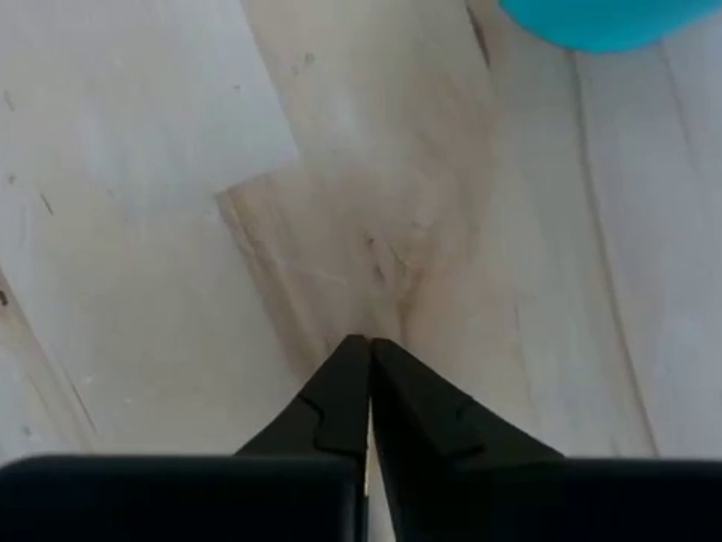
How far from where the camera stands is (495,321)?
0.100m

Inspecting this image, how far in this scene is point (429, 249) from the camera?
9.6 centimetres

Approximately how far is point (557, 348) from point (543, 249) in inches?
0.82

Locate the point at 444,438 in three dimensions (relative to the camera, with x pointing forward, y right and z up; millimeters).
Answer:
(64, 11, -22)

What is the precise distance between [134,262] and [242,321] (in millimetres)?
23

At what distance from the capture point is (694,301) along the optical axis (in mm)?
104

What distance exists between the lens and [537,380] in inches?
4.04

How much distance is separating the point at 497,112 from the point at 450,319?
0.040 meters

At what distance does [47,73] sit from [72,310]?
1.72 inches

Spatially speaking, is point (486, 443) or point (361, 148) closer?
point (486, 443)

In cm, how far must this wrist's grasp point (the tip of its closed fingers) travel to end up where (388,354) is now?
1.6

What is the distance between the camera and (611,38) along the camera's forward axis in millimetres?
92

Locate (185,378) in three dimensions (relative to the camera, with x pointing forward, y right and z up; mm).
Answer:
(94, -35, -21)

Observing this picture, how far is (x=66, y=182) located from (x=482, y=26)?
81 mm

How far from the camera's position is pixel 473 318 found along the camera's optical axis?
9.9 cm

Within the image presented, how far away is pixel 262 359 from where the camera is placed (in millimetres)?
95

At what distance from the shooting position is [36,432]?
0.302 ft

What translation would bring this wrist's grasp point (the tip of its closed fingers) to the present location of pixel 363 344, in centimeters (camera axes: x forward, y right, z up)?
(-1.2, -0.2, 0.5)

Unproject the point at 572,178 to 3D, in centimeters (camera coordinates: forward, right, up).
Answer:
(9.7, 4.0, 1.8)

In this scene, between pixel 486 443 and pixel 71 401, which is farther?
pixel 71 401

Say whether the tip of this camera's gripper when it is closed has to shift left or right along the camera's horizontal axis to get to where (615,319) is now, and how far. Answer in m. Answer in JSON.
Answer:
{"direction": "right", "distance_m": 0.049}

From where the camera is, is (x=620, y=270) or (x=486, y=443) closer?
(x=486, y=443)

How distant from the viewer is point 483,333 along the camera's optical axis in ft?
0.327

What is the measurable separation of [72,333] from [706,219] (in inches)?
4.98
